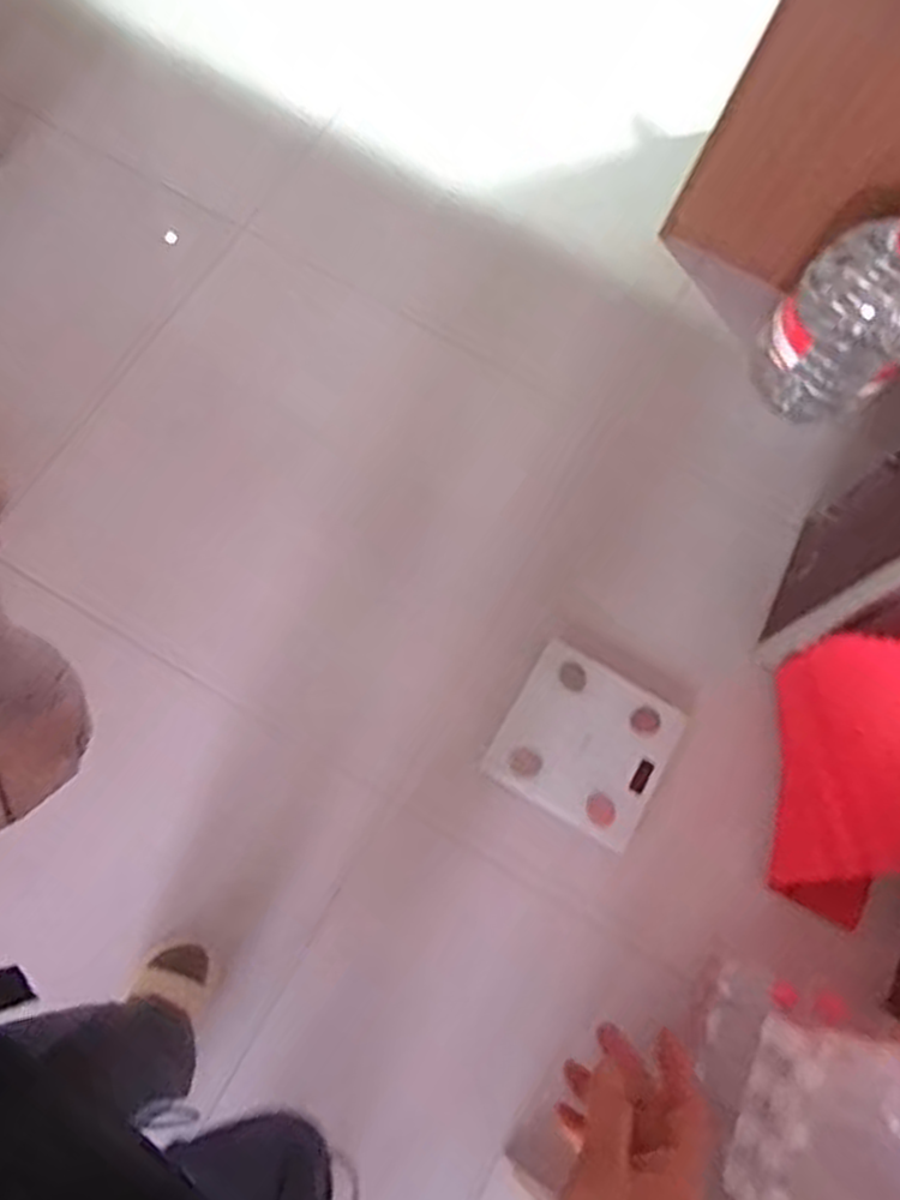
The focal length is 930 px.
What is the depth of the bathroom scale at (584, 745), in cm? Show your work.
Opposite edges: (513, 701), (659, 785)
Physical size ≈ 27.4 cm
Size in pixels = √((659 − 513)² + (785 − 701)²) = 168 px
Depth = focal length × physical size ÷ size in pixels = 930 × 27.4 ÷ 168 = 151.7 cm
